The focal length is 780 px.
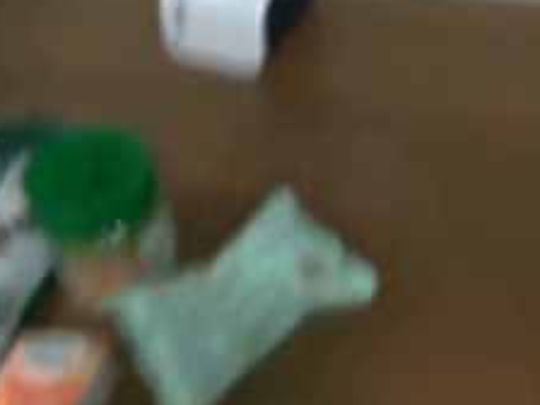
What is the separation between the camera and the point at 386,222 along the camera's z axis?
46.8cm

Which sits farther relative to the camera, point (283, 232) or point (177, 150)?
point (177, 150)

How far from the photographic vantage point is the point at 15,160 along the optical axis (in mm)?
529

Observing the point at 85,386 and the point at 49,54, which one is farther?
the point at 49,54

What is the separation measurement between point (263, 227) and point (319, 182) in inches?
3.06

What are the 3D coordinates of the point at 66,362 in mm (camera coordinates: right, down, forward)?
(-99, 77, 404)

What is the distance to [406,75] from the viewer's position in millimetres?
560

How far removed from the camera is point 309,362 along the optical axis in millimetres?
412

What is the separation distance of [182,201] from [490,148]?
20.1 cm

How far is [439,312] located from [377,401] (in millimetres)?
61

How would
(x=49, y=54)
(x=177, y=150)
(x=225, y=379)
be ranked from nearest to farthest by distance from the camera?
(x=225, y=379)
(x=177, y=150)
(x=49, y=54)

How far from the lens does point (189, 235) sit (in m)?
0.483

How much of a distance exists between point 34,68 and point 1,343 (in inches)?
10.57

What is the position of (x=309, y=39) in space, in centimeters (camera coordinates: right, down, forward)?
(3.2, -12.8, 60.5)

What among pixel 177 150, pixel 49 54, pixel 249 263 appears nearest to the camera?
pixel 249 263

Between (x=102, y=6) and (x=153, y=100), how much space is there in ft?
0.495

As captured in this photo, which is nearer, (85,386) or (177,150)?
(85,386)

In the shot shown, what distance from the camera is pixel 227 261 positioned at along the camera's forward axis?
1.385 feet

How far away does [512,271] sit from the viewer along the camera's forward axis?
432 mm

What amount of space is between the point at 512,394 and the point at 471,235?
0.101 m

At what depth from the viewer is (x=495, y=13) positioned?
597 millimetres

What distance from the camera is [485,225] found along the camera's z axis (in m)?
0.455

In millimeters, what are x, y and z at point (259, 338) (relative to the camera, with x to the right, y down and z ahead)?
(-4, 67, 401)
